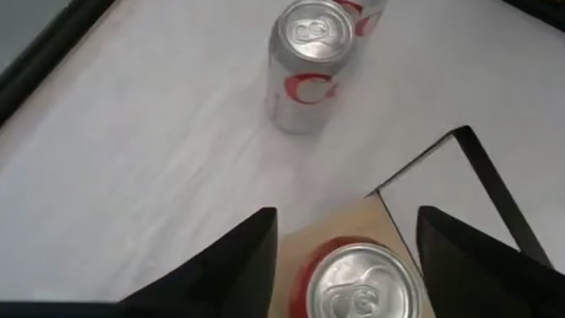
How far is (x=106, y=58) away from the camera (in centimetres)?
38.5

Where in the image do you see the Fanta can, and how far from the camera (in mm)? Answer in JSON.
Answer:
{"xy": [362, 303], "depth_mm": 178}

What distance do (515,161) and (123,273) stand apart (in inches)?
14.99

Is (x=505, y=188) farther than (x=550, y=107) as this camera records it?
No

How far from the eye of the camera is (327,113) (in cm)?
35.1

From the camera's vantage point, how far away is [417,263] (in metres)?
0.306

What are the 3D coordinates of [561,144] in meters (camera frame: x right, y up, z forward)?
(0.297, 0.016, 0.400)

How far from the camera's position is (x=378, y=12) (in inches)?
12.31

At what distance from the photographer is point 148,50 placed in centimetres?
39.1

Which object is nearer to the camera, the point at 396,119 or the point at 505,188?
the point at 505,188

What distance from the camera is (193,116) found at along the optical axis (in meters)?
0.374

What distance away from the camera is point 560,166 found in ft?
1.286

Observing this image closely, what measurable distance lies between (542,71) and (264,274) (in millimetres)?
467

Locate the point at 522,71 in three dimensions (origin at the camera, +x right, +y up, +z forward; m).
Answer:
(0.268, 0.097, 0.423)

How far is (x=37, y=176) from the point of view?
34.6cm

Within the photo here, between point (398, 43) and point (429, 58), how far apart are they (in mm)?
37

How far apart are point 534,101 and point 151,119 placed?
0.398 m

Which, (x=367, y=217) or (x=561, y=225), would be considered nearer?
(x=367, y=217)
